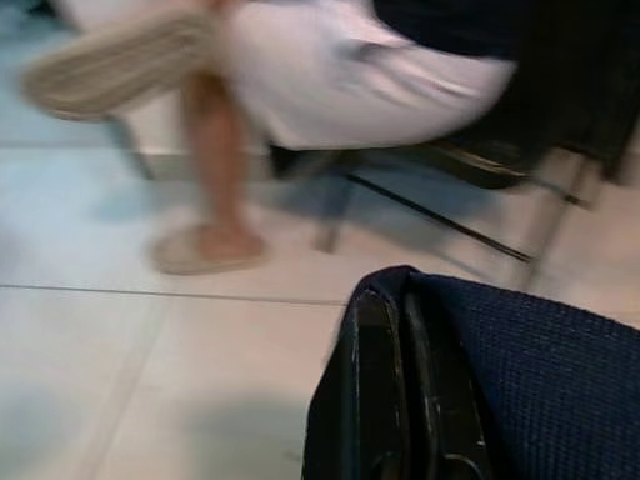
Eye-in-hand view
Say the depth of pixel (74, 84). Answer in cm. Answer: ~63.9 cm
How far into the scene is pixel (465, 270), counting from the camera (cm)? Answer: ~96.8 cm
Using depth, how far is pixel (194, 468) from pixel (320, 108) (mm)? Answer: ~577 mm
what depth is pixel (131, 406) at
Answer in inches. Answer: ~34.1 in
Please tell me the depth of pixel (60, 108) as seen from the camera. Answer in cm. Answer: ~66.0 cm
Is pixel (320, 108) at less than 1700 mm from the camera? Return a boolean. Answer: true
